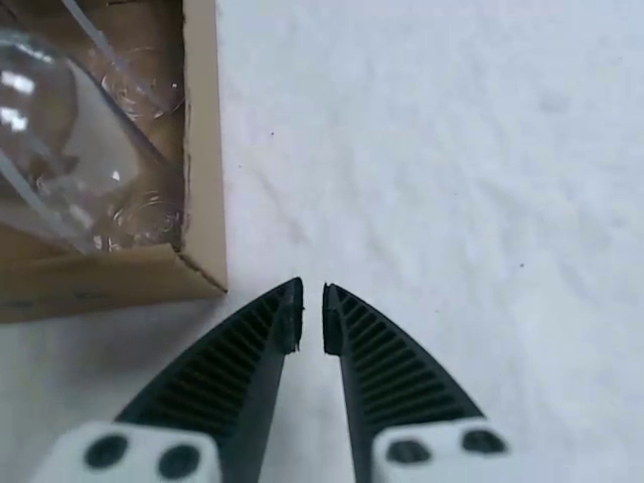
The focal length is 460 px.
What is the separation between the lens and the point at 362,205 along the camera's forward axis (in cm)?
18.4

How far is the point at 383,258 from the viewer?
176 millimetres

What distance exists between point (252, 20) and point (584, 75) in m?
0.15

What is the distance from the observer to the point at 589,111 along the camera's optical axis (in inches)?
7.48

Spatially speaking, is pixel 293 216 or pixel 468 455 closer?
pixel 468 455

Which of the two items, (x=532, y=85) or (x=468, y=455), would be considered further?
(x=532, y=85)

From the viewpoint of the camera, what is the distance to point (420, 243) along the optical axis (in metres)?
0.18

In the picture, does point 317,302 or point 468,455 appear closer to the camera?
point 468,455

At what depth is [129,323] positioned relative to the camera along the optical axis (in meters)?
0.17

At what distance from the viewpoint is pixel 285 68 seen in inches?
8.16

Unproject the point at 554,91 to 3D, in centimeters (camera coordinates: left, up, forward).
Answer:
(-10.1, 6.1, 19.4)

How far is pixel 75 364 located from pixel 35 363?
0.052ft

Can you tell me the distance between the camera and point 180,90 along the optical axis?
205 mm

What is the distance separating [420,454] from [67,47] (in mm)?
231

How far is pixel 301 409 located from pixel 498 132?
0.441 ft

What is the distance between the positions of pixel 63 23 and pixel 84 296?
0.15 m

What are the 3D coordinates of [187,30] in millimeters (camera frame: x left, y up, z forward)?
(44, 71, 159)

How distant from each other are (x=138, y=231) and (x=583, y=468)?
0.582ft

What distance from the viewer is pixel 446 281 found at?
171 mm

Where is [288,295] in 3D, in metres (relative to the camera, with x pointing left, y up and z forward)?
(0.008, -0.017, 0.128)

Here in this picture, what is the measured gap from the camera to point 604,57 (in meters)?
0.20
